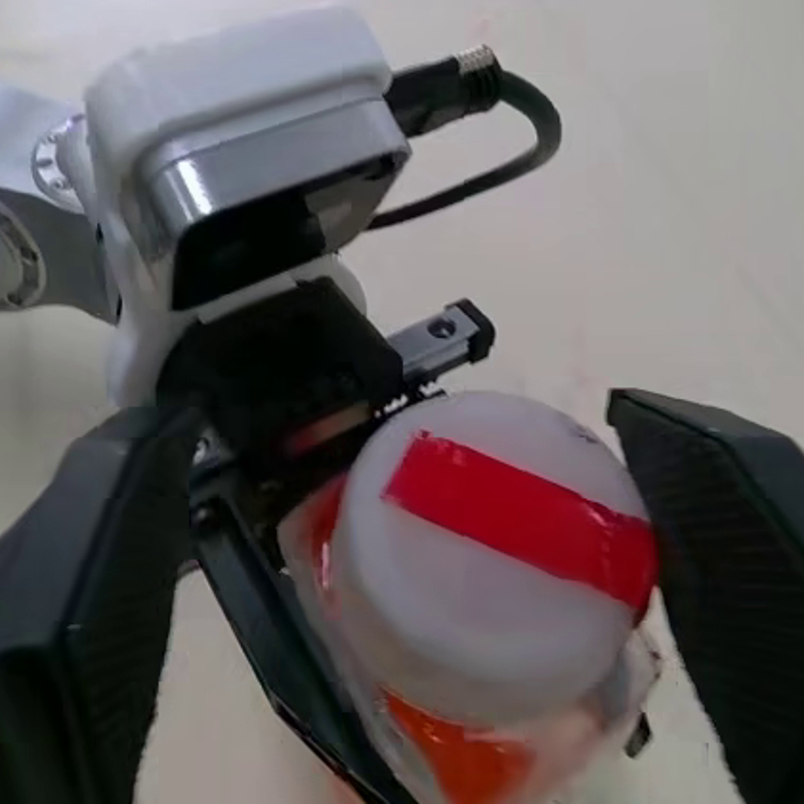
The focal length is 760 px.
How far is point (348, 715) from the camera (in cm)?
11.5
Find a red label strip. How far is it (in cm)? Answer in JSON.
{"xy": [529, 518], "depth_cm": 8.9}
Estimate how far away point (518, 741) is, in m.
0.10
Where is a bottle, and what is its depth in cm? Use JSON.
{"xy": [470, 573], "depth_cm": 8.7}
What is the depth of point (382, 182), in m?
0.12
